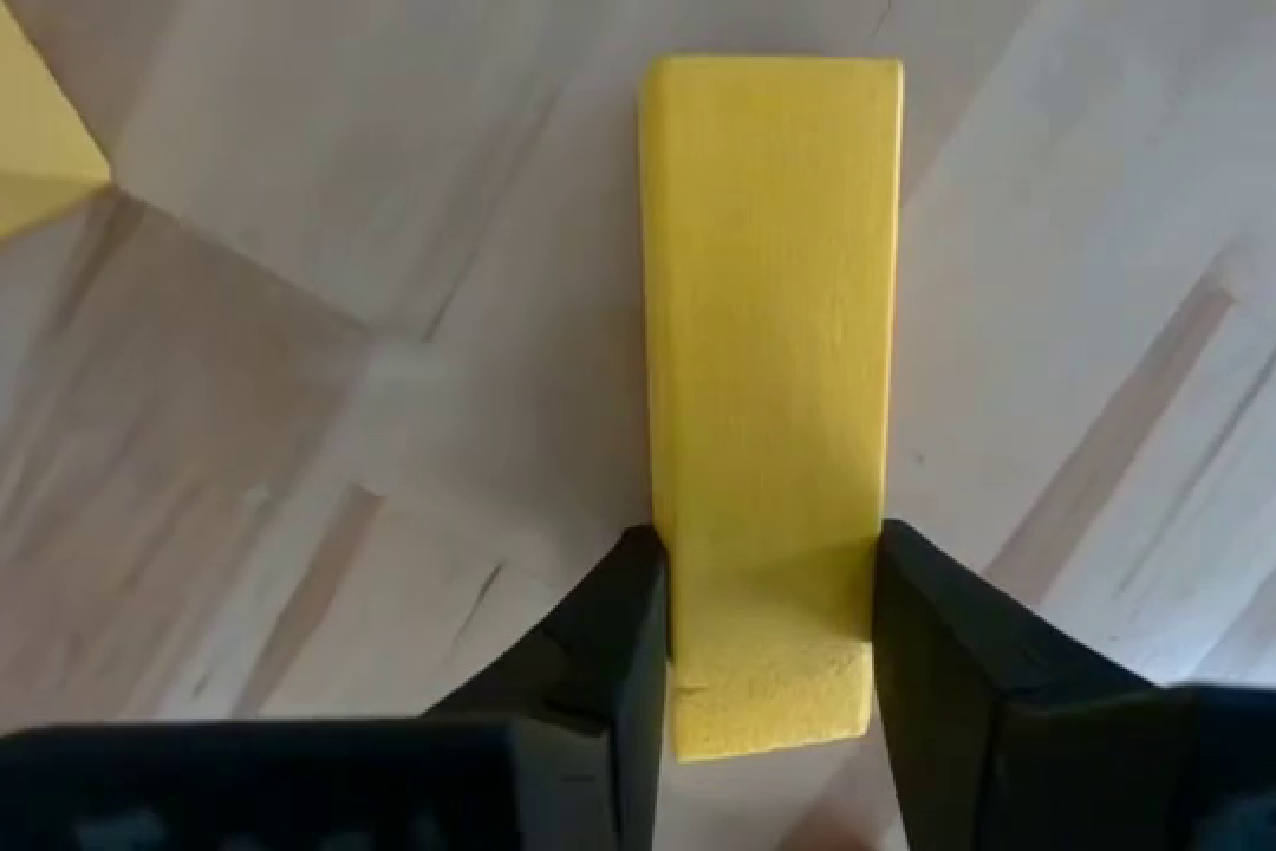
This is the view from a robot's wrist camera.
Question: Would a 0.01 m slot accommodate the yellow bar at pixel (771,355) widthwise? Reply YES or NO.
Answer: NO

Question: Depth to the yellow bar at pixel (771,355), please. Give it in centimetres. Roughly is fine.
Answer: Looks like 9 cm.

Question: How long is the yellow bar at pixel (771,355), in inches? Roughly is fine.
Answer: That's around 3 in.

